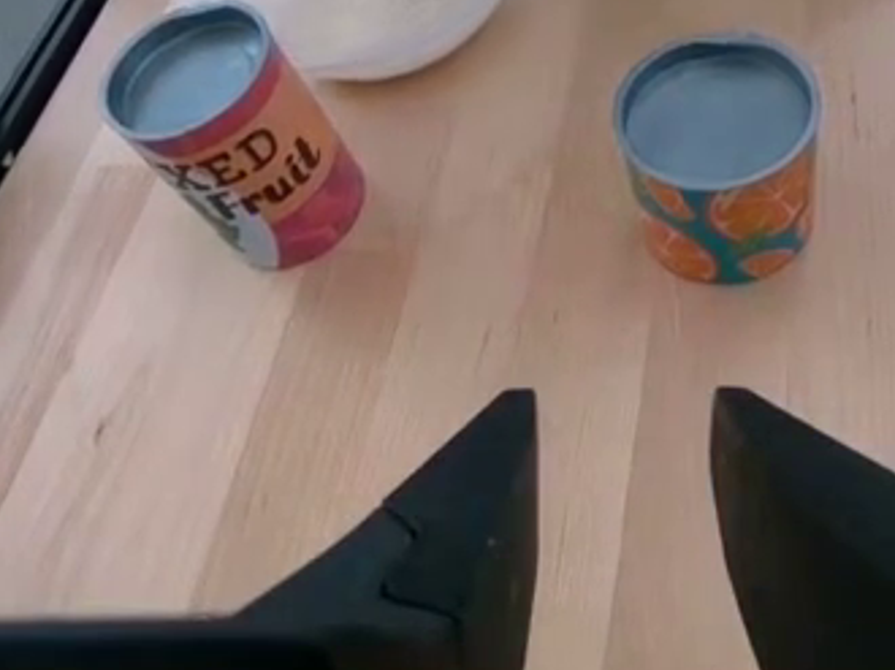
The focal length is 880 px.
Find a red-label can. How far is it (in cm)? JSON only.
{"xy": [237, 136], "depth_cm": 29.7}
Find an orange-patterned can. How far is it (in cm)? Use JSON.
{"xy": [717, 158], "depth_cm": 27.0}
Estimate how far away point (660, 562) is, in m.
0.264
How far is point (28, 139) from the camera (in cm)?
45.0
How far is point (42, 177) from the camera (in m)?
0.421
